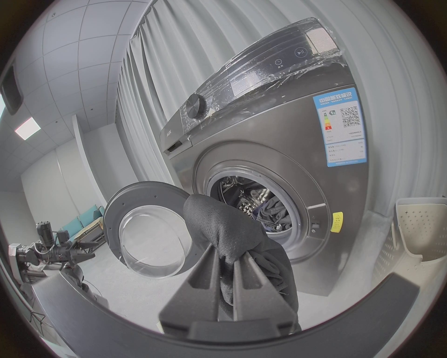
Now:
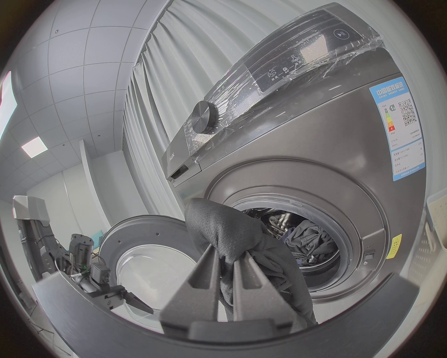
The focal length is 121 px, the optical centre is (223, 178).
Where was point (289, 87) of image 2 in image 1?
[253, 93]
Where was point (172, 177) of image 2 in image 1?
[168, 150]
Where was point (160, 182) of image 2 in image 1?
[154, 153]
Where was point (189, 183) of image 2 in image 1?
[182, 156]
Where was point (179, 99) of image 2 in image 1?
[176, 75]
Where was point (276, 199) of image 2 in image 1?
[245, 170]
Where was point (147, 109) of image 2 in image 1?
[143, 83]
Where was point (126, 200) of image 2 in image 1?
[119, 174]
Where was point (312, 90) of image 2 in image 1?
[269, 96]
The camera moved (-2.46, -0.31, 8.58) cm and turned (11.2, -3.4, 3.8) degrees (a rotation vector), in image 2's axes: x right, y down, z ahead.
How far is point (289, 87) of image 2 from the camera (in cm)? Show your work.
Match in image 1: (253, 93)
Lens distortion: too large to triangulate
Depth by eye ≈ 11.0 cm
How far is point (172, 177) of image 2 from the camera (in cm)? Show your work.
Match in image 1: (168, 150)
Lens distortion: too large to triangulate
Depth by eye ≈ 39.1 cm
